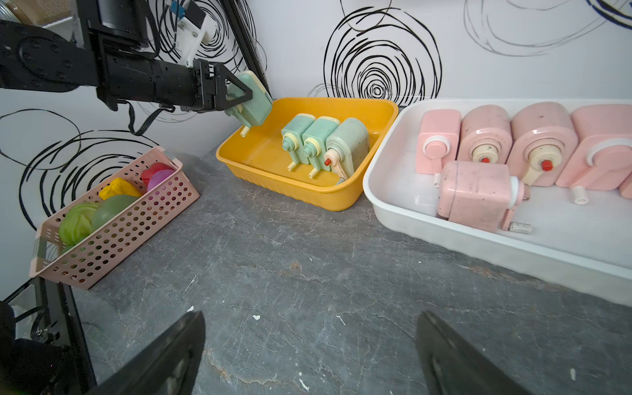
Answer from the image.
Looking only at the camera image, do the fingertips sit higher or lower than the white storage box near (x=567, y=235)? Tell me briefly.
In the camera image, the fingertips appear lower than the white storage box near (x=567, y=235).
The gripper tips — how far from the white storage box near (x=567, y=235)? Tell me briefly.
Around 13.4 in to the white storage box near (x=567, y=235).
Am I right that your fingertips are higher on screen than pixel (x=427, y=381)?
Yes.
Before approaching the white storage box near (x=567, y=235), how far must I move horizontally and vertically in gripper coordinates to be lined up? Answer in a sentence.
The gripper should go 11.8 in to the right and 2.5 in down.
